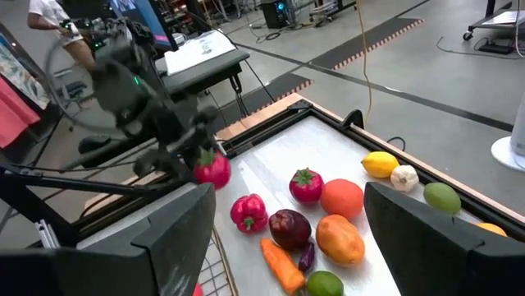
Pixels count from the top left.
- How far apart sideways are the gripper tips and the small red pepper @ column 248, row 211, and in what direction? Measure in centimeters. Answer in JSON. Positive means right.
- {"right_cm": -4.6}
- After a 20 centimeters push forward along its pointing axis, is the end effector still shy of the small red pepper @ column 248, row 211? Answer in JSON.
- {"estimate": true}
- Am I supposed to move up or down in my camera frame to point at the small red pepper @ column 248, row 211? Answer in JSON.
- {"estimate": "down"}
